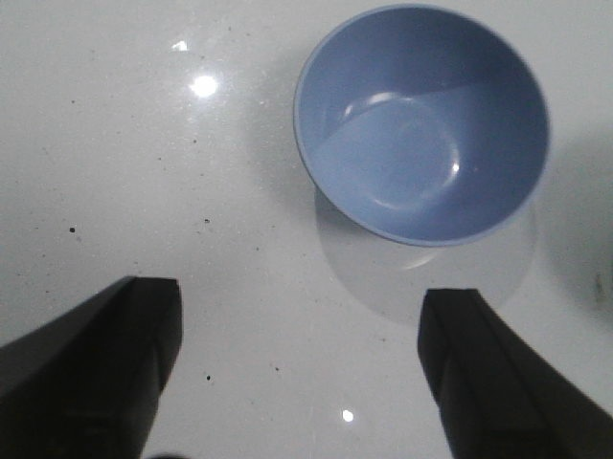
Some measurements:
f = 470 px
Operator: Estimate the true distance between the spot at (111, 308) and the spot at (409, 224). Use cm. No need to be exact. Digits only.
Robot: 21
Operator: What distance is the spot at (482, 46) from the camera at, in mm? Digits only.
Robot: 266
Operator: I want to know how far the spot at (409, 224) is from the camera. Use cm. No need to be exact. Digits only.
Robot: 28
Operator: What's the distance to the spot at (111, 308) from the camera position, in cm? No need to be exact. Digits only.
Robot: 9
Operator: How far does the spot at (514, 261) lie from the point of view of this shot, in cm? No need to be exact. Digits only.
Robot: 28
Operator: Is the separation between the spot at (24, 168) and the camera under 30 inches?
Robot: Yes.
